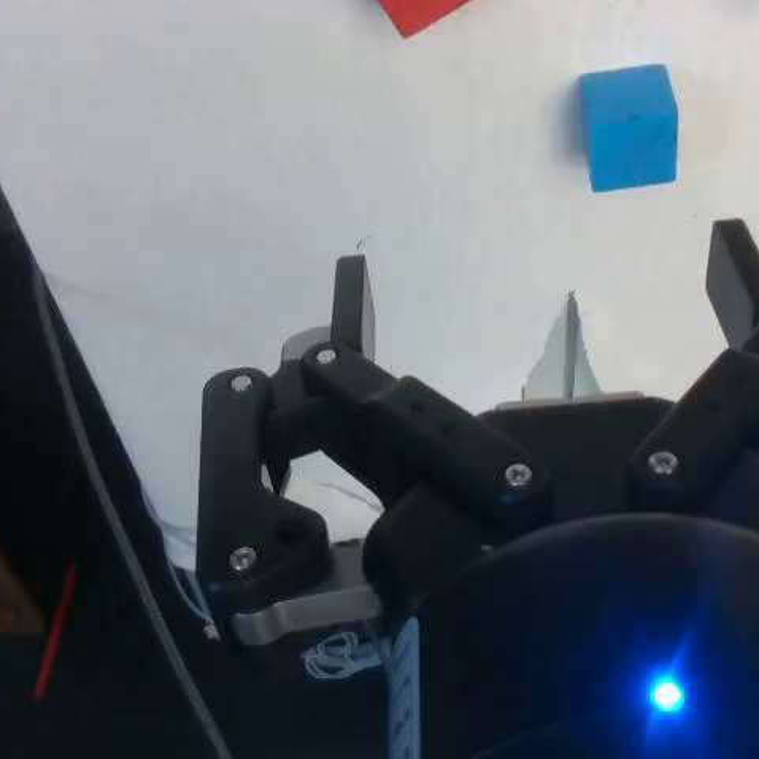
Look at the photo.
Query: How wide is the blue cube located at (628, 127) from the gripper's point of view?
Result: The blue cube located at (628, 127) is approximately 2.0 inches in width.
